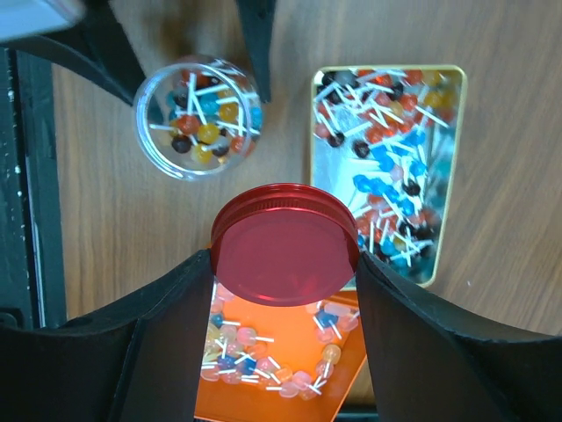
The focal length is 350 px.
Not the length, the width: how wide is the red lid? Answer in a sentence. To grasp the red lid, the gripper must open about 5.9 cm.
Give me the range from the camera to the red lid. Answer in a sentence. Seen from the camera, the red lid lies at a depth of 14.3 cm.
